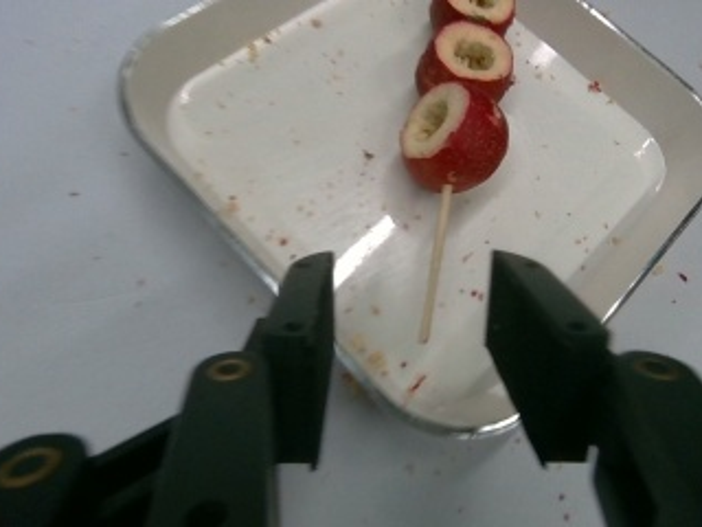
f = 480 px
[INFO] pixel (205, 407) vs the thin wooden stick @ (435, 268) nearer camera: pixel (205, 407)
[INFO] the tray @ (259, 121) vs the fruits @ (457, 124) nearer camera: fruits
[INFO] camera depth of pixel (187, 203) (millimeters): 143
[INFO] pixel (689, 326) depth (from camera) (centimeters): 14.8
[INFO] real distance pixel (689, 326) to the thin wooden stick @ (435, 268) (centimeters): 8.6
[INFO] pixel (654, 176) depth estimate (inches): 6.4
